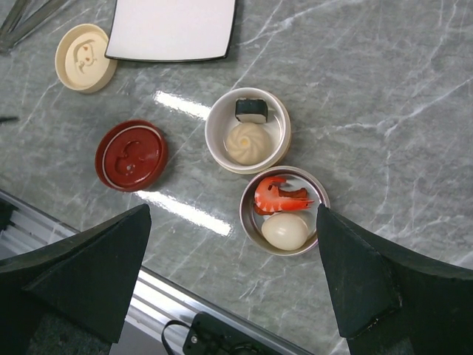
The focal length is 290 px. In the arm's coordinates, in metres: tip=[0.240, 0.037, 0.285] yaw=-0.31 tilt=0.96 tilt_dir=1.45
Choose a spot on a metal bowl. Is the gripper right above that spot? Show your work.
Metal bowl: at (298, 177)
Where the gripper would land: (287, 200)
Offset right in the image: about 0.013 m
Offset up in the image: about 0.029 m
Image right, in the arm's axes = (cos(yaw), sin(yaw)) = (cos(-0.31), sin(-0.31)) = (0.952, -0.305)
Image up, in the arm's axes = (-sin(yaw), cos(yaw)) = (0.305, 0.952)
Move = offset right * image right + offset up * image up = 0.013 * (0.952, -0.305) + 0.029 * (0.305, 0.952) = (0.021, 0.024) m
New position = tip + move = (0.240, 0.037) + (0.021, 0.024) = (0.261, 0.061) m
Length of the move = sqrt(0.021^2 + 0.024^2) = 0.032 m
Lined up (within 0.02 m)? 0.032 >= 0.02, so no
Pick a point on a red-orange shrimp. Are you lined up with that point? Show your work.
Red-orange shrimp: at (268, 200)
Where the gripper would land: (287, 200)
Offset right in the image: about -0.024 m
Offset up in the image: about 0.000 m
Image right, in the arm's axes = (cos(yaw), sin(yaw)) = (cos(-0.31), sin(-0.31)) = (0.952, -0.305)
Image up, in the arm's axes = (-sin(yaw), cos(yaw)) = (0.305, 0.952)
Move = offset right * image right + offset up * image up = -0.024 * (0.952, -0.305) + 0.000 * (0.305, 0.952) = (-0.023, 0.007) m
New position = tip + move = (0.240, 0.037) + (-0.023, 0.007) = (0.217, 0.044) m
Length of the move = sqrt((-0.023)^2 + 0.007^2) = 0.024 m
Lined up (within 0.02 m)? 0.024 >= 0.02, so no
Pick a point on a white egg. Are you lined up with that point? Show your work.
White egg: at (284, 229)
Where the gripper would land: (287, 200)
Offset right in the image: about -0.004 m
Offset up in the image: about -0.038 m
Image right, in the arm's axes = (cos(yaw), sin(yaw)) = (cos(-0.31), sin(-0.31)) = (0.952, -0.305)
Image up, in the arm's axes = (-sin(yaw), cos(yaw)) = (0.305, 0.952)
Move = offset right * image right + offset up * image up = -0.004 * (0.952, -0.305) + (-0.038) * (0.305, 0.952) = (-0.015, -0.035) m
New position = tip + move = (0.240, 0.037) + (-0.015, -0.035) = (0.225, 0.002) m
Length of the move = sqrt((-0.015)^2 + (-0.035)^2) = 0.038 m
Lined up (within 0.02 m)? 0.038 >= 0.02, so no
